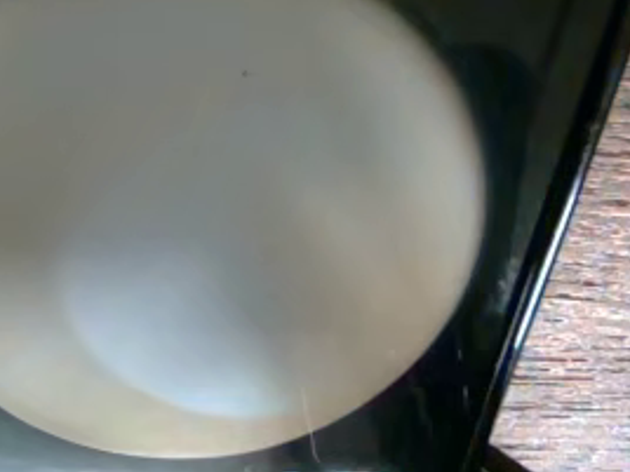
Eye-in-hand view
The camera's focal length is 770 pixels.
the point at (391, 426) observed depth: 89 millimeters.
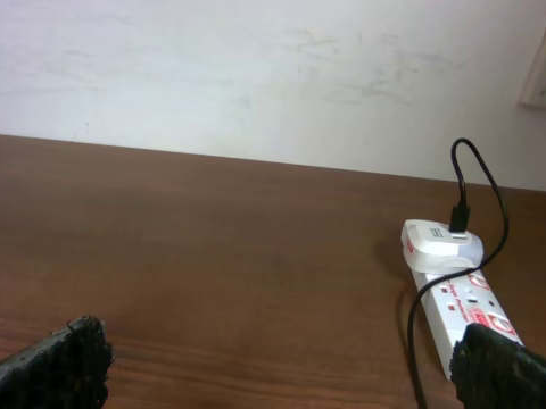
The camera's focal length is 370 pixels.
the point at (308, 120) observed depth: 592 millimeters.
